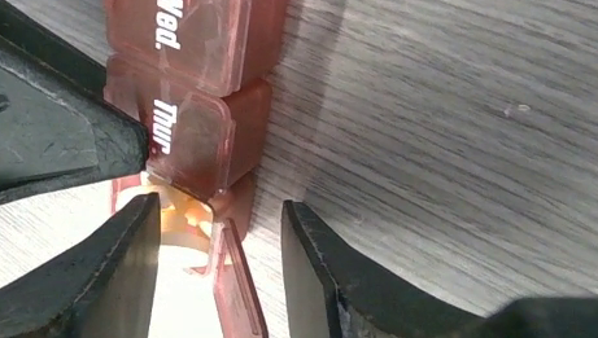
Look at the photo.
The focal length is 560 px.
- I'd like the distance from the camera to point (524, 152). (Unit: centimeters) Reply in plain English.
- Point (524, 152) sits about 11.9 cm away.
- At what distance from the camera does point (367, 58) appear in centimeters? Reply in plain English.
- 12.7 cm from the camera.
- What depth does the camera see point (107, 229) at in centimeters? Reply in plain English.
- Roughly 11.3 cm.
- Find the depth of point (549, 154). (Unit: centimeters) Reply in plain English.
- Looks like 11.7 cm.
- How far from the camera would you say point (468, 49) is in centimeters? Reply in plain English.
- Depth: 11.6 cm.
